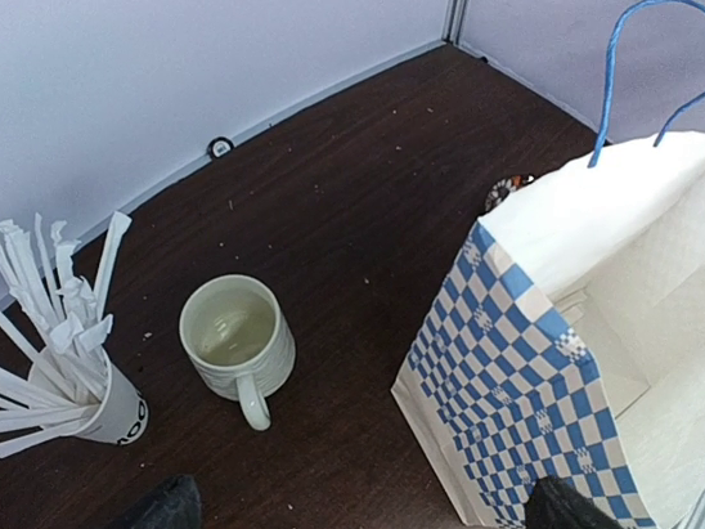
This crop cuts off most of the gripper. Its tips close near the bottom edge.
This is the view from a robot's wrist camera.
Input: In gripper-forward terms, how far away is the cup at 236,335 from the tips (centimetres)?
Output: 29.8
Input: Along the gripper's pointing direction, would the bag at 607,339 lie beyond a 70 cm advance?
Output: no
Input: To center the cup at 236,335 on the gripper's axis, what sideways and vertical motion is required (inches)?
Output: 5.1 left and 5.4 down
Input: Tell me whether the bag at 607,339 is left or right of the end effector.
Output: right
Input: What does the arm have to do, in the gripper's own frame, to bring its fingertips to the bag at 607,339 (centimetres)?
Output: 27.4 right, 15.1 down and 30.4 forward
